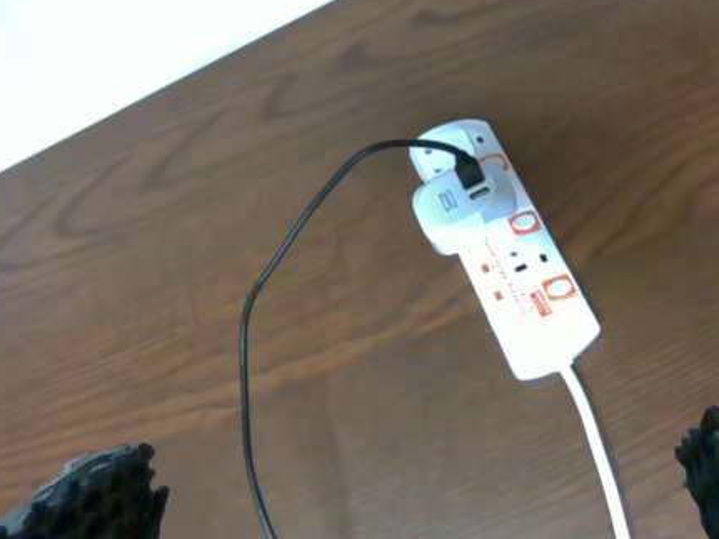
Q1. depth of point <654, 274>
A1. 0.368 meters

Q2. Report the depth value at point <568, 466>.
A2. 0.346 meters

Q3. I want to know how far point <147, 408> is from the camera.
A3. 0.461 meters

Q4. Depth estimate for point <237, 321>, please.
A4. 0.460 meters

